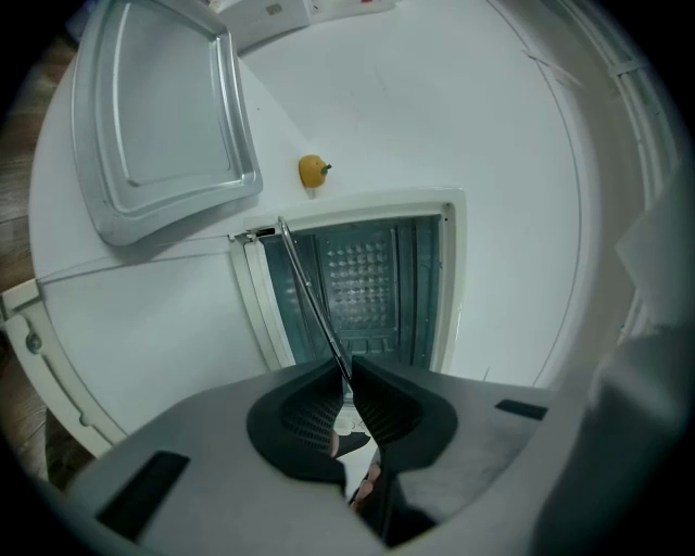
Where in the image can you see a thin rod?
(310, 293)

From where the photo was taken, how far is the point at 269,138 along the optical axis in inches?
10.12

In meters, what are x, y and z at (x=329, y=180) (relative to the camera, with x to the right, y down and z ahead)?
(-0.055, -0.334, 0.513)

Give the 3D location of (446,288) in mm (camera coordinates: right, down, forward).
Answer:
(115, 12, 170)

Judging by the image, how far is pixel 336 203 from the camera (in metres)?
0.154

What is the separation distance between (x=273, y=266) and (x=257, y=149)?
21.6 centimetres

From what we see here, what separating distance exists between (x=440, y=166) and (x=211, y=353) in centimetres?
73.2

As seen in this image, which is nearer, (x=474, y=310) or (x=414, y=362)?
(x=414, y=362)

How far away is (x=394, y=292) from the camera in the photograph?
0.437 metres

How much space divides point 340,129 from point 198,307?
65.2 cm

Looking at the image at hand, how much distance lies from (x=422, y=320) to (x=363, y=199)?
0.203 m

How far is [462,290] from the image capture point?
0.163 m

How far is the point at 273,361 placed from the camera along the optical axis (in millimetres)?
207

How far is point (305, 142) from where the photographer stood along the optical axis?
1.514 feet

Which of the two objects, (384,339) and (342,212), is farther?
(384,339)

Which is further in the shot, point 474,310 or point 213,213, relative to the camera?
point 474,310

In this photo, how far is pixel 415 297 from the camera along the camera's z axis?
0.243m

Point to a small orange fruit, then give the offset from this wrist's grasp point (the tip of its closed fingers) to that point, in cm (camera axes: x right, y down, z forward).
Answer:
(312, 169), offset (-10.2, -35.7, 29.8)

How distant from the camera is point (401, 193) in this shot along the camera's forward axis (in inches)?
5.69
